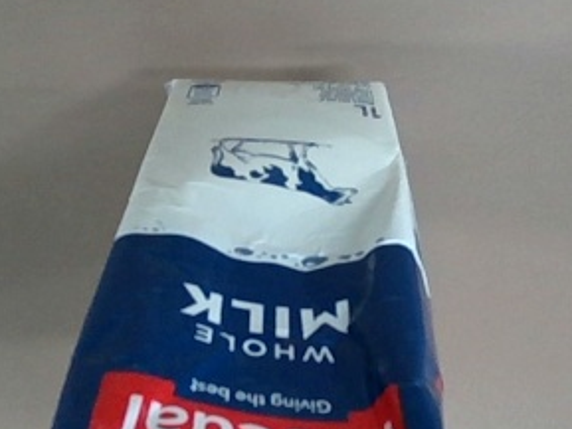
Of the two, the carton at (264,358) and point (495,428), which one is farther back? Point (495,428)
